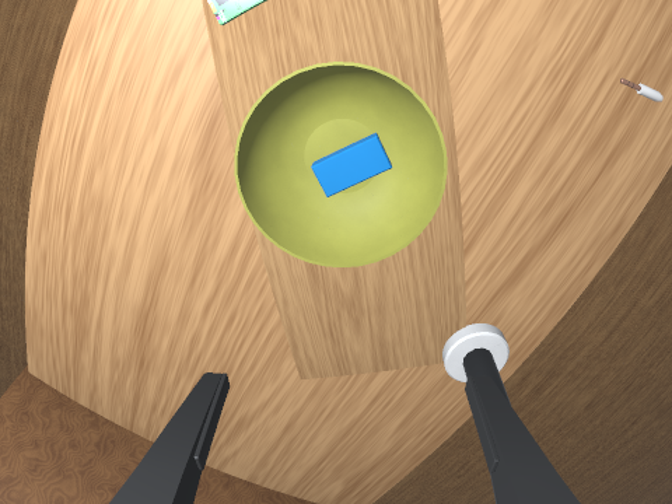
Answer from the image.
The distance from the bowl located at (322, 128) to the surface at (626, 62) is 14 in.
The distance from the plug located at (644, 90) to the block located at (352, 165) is 14 in.
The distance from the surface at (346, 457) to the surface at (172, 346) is 14 in.
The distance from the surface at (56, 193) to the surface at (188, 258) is 8 in.
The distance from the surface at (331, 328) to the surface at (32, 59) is 57 in.
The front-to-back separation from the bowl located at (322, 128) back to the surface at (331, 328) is 4 in.
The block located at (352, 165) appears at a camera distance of 15 in.
